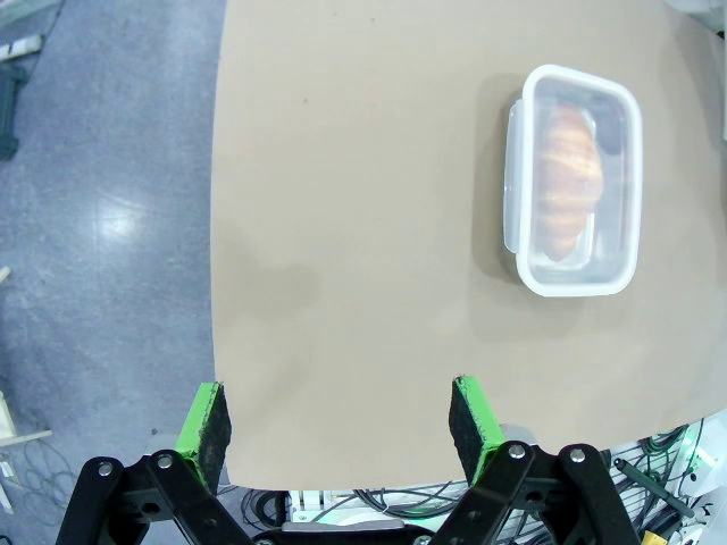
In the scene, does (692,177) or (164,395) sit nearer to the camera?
(692,177)

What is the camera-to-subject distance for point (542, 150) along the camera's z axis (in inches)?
14.01

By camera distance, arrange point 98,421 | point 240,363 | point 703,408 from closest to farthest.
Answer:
point 240,363 < point 703,408 < point 98,421

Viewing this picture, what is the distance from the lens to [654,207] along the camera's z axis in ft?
1.27

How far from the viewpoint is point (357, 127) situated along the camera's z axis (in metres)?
0.33

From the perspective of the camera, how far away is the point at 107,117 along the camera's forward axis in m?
1.03

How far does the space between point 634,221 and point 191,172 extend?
1106 millimetres

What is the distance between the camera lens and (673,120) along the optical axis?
37.0 centimetres

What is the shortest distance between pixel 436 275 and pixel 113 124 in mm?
1164

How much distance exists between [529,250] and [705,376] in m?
0.41

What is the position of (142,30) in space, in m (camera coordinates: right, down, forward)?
(-0.684, -0.770, 0.986)

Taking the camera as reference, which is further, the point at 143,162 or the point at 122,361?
the point at 122,361

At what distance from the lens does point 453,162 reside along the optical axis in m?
0.35

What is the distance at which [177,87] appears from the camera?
104.7 centimetres

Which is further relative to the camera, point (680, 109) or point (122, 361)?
point (122, 361)

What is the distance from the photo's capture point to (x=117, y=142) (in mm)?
1052

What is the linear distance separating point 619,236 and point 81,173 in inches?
53.75

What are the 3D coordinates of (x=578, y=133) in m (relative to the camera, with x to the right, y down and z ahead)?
(0.212, -0.143, 0.352)

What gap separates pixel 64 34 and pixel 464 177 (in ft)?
4.69

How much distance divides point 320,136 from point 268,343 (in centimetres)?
18.6

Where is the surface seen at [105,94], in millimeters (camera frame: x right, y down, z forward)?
(-799, -568, 1013)

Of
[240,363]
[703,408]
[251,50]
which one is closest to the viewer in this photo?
[251,50]

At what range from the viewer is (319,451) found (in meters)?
0.39
